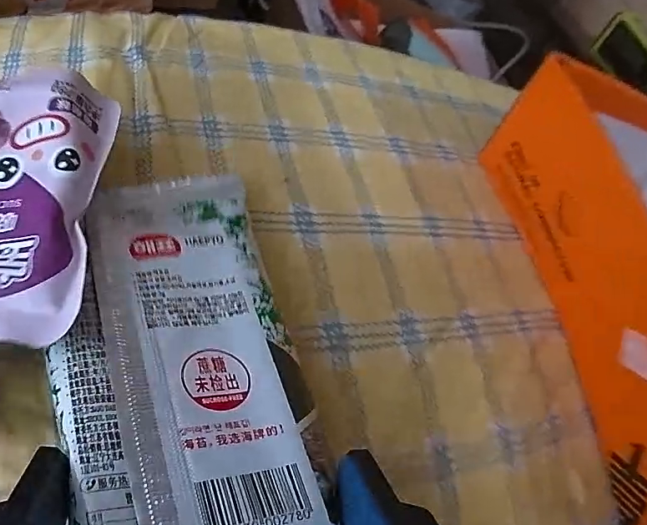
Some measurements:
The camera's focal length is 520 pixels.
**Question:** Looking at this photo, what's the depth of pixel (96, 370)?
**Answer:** I'd say 11.5 cm.

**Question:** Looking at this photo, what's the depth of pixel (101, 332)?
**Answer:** I'd say 12.1 cm.

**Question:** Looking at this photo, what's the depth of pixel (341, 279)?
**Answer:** I'd say 18.2 cm.

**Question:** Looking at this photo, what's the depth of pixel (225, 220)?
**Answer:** I'd say 15.7 cm.

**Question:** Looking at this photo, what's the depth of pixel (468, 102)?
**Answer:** I'd say 29.9 cm.

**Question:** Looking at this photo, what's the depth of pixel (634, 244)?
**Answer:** I'd say 16.9 cm.

